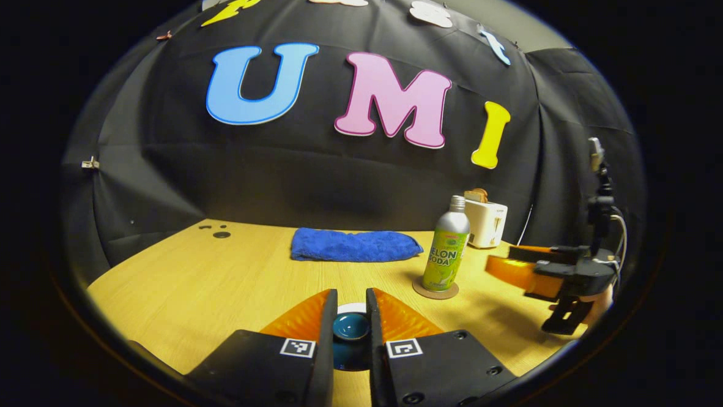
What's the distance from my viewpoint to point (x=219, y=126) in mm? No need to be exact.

Its depth is about 395 mm.

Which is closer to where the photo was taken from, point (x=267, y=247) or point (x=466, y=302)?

That would be point (x=466, y=302).

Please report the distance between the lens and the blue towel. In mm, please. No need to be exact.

Approximately 458 mm.

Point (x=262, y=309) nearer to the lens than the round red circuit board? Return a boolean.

The camera can't see the round red circuit board from here.

